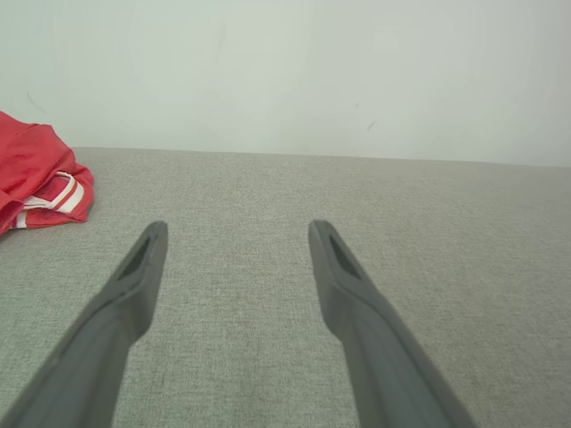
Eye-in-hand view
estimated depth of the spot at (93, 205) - 30.4 cm
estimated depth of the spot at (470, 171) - 48.0 cm
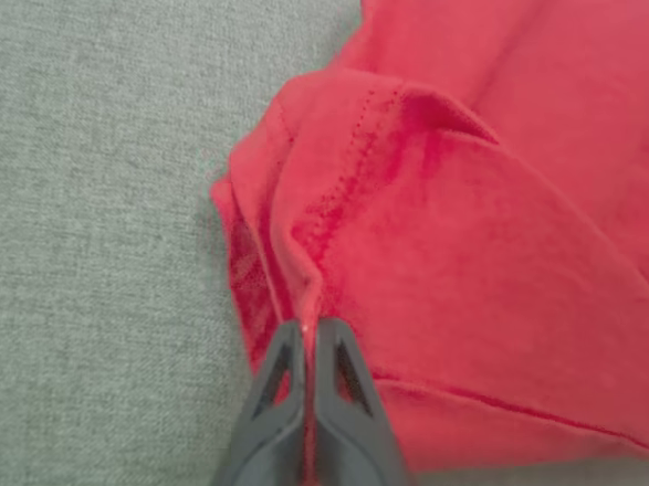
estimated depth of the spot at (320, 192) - 13.6 cm
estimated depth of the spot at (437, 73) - 19.5 cm
